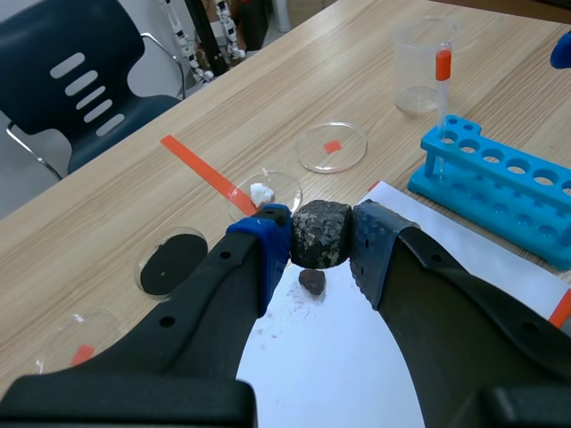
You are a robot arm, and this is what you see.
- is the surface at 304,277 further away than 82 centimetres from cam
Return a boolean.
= false
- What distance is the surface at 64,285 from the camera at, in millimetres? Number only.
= 413
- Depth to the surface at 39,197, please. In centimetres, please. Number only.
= 53.0
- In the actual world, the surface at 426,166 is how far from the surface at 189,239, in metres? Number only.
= 0.280
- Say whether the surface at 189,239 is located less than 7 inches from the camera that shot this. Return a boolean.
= false
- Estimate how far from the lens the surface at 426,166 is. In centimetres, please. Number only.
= 38.1
